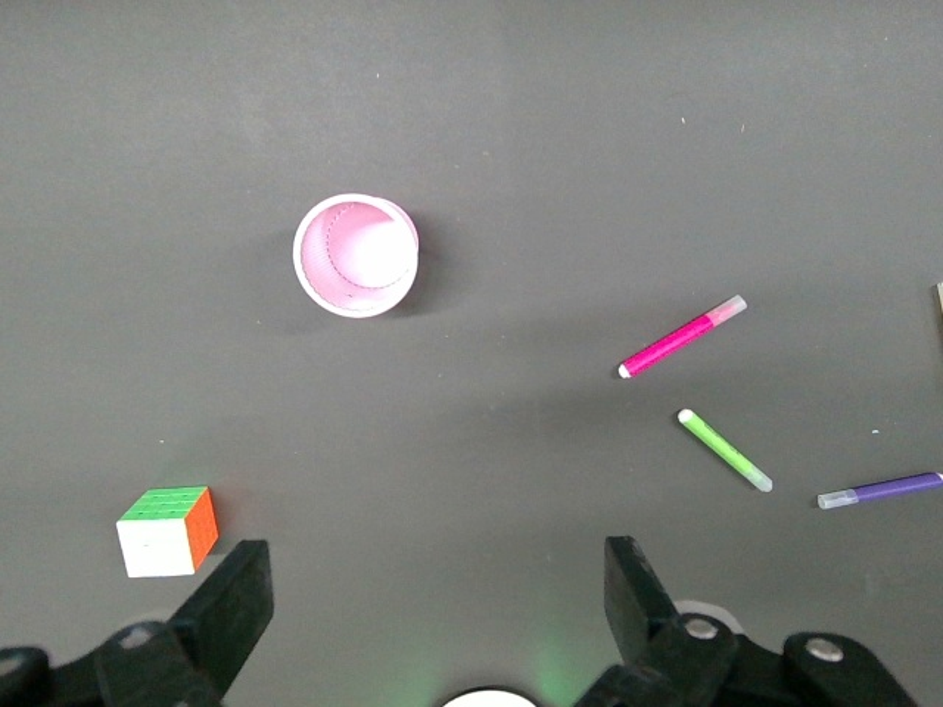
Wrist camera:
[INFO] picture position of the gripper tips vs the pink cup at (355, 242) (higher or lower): Lower
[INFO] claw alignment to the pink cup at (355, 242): Left: 0.097 m and up: 0.136 m
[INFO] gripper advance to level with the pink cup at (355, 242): 0.353 m
